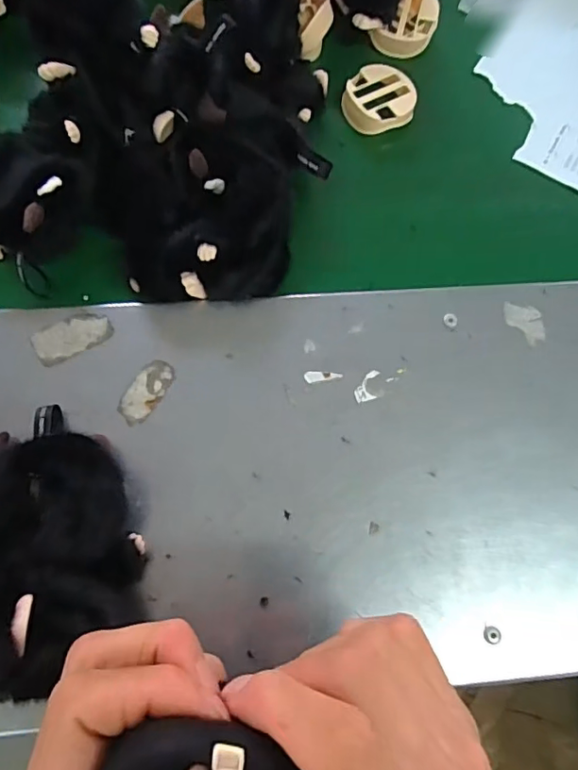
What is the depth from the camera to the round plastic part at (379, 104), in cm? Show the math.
Edge pixels: (340, 101), (417, 100)
Actual size parallel to the image plane ≈ 6.1 cm
Size in the image = sqrt((417 - 340)^2 + (101 - 100)^2) = 77 px
Focal length ≈ 530 px
Depth = focal length * actual size / size in the image = 530 * 6.1 / 77 = 42.0 cm
